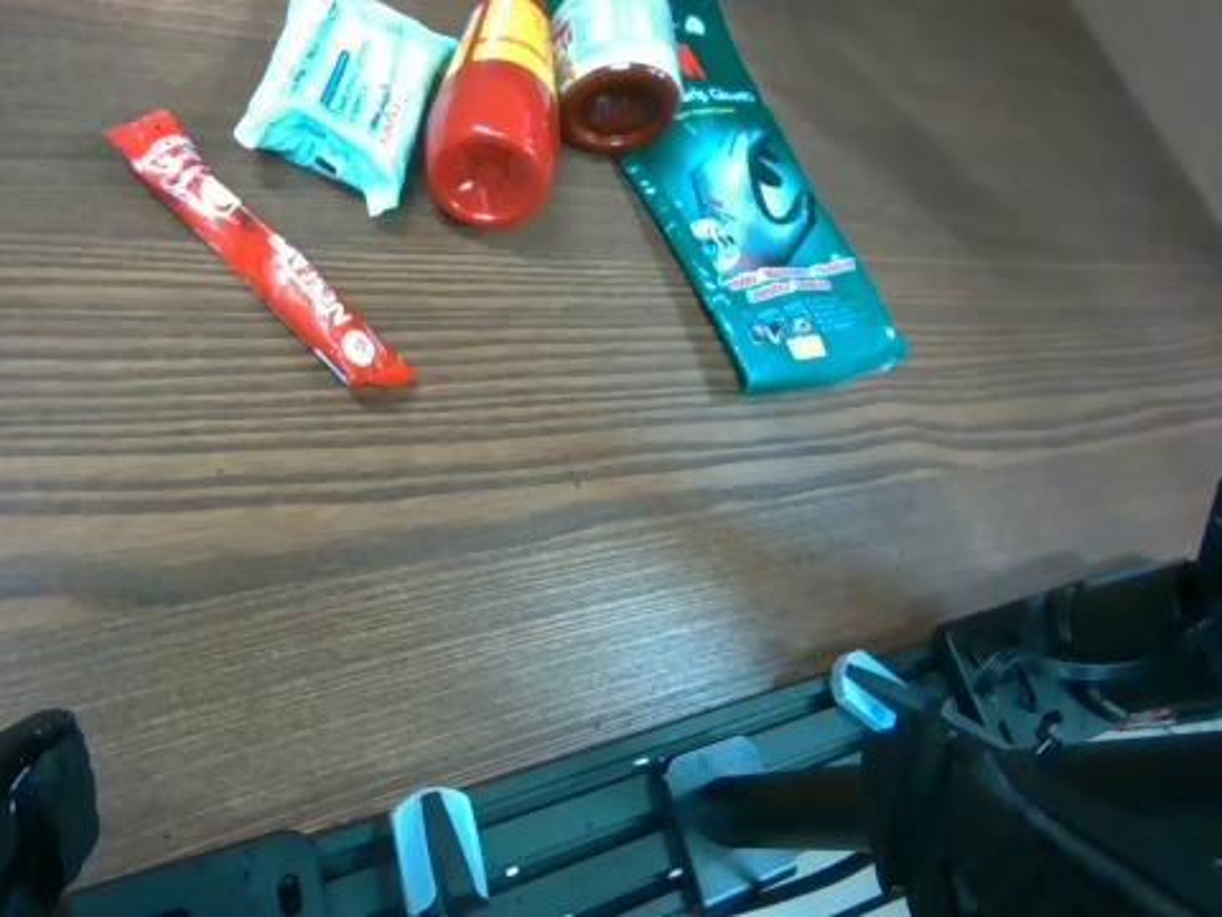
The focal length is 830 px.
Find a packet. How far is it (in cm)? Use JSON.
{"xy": [339, 100], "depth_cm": 35.4}
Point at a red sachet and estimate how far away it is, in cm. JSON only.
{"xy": [271, 266], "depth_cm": 33.0}
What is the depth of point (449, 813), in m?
0.26
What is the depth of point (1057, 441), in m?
0.52
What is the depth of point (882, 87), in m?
0.61
